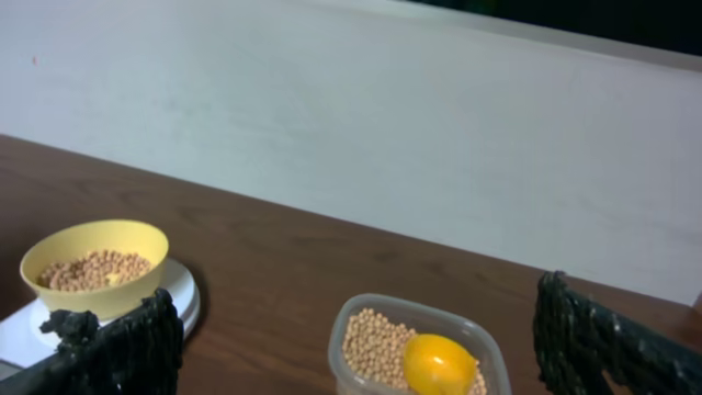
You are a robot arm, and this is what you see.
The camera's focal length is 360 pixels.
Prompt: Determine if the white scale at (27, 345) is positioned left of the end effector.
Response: Yes.

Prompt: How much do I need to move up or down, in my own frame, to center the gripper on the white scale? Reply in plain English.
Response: The vertical component of the white scale's offset from the gripper axis, in the wrist image, is 7.0 inches down.

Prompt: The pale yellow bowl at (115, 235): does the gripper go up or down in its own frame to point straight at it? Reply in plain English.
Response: To aim directly at the pale yellow bowl at (115, 235), the end effector must shift, in its own frame, down.

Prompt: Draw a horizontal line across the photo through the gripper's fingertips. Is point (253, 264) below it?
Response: No.

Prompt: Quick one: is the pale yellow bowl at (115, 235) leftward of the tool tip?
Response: Yes.

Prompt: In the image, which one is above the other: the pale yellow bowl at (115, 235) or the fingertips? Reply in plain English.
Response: In the image, the pale yellow bowl at (115, 235) is above the fingertips.

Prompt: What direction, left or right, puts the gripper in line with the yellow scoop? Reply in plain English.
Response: Aligning the TCP with the yellow scoop requires a shift to the right.

